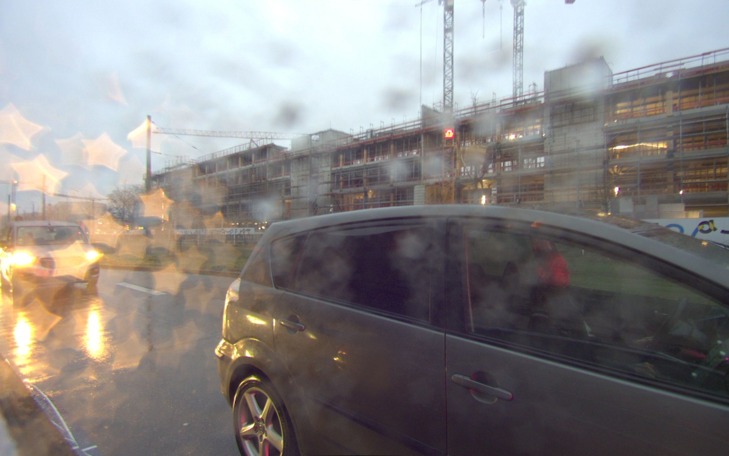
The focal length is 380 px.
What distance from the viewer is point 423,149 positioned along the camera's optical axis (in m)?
53.6

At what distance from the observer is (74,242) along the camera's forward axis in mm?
11495

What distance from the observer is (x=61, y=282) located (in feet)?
31.3

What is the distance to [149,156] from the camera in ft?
89.6

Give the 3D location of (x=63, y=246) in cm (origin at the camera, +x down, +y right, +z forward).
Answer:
(50, -767, 983)

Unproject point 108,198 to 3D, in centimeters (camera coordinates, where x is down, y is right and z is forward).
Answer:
(-216, -1958, 2960)

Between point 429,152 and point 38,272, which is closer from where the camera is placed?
point 38,272

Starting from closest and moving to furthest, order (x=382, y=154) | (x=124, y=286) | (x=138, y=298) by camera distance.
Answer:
(x=138, y=298), (x=124, y=286), (x=382, y=154)

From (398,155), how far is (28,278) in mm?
50619

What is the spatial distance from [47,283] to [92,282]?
925 mm

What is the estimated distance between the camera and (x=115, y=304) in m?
7.79

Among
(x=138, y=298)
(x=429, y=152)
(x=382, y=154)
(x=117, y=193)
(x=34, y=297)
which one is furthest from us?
(x=382, y=154)

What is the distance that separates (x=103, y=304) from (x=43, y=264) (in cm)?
306

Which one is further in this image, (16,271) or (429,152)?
(429,152)

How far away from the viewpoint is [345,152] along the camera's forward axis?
6427 centimetres

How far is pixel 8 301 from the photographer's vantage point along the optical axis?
8.77 metres

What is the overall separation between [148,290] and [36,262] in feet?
8.72

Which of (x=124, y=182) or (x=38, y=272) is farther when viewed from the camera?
(x=124, y=182)

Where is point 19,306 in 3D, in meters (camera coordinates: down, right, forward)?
(1.84, -8.02, 8.95)

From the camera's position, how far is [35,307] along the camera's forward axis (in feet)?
29.8

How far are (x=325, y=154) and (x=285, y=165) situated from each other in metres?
13.1

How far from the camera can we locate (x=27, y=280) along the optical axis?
911cm

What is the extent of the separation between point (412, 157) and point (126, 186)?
119 ft
